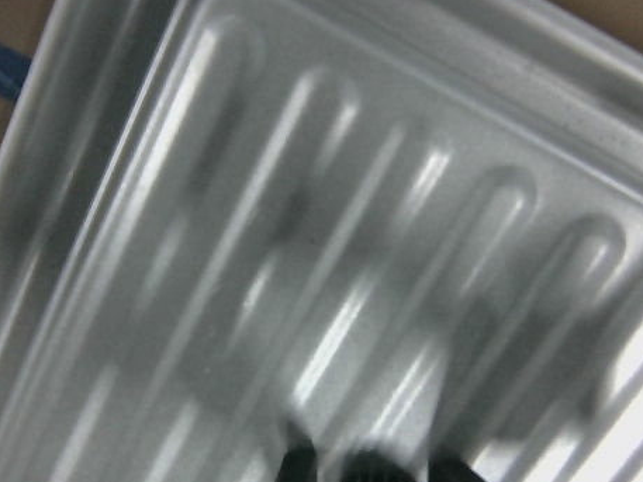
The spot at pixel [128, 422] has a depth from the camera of fifteen centimetres.
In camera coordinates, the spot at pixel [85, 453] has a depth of fifteen centimetres.
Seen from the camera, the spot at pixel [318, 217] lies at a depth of thirteen centimetres.
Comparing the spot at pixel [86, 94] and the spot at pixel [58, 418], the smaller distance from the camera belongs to the spot at pixel [86, 94].
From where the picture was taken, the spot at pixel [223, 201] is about fourteen centimetres away.
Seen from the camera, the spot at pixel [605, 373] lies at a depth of fourteen centimetres.
